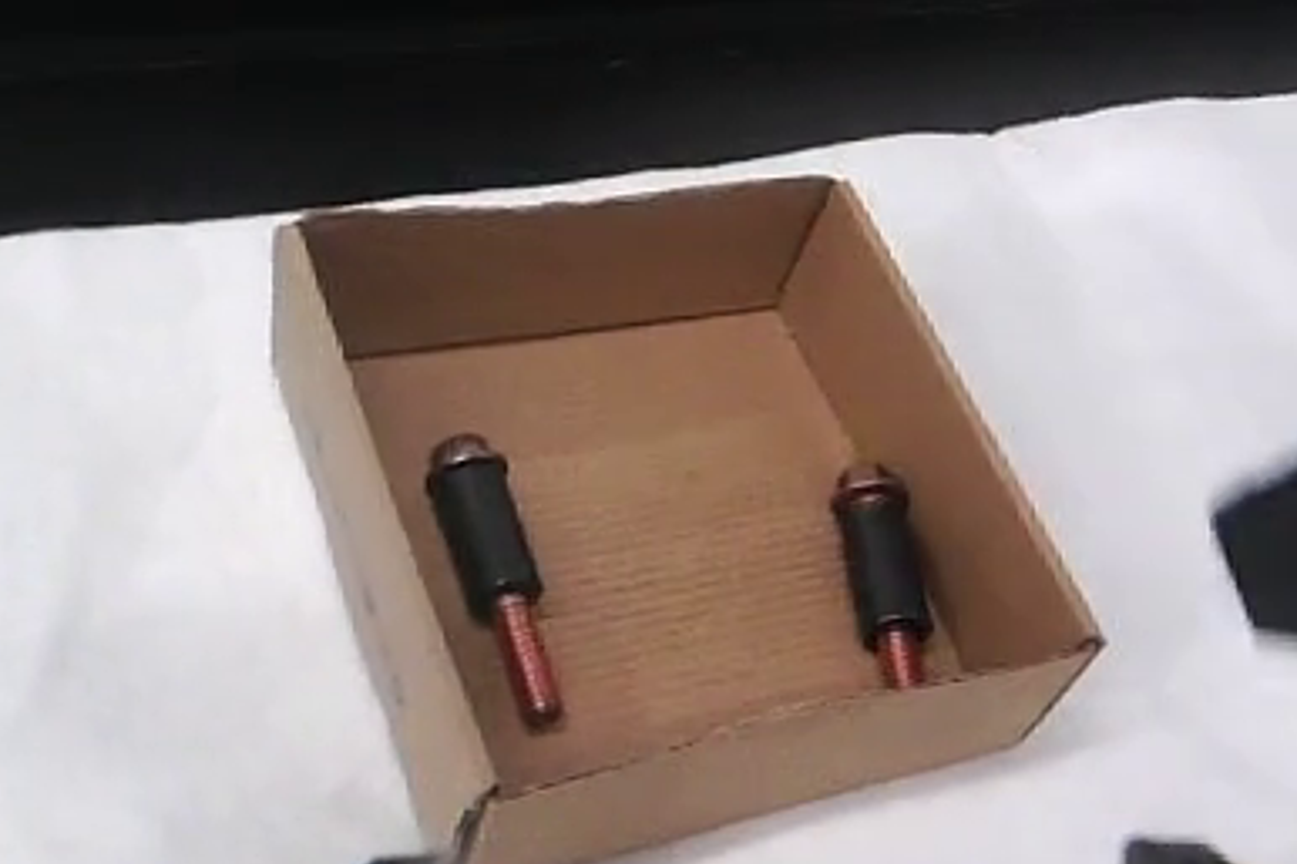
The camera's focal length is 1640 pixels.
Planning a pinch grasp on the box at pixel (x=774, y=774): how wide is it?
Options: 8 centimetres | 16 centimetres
16 centimetres
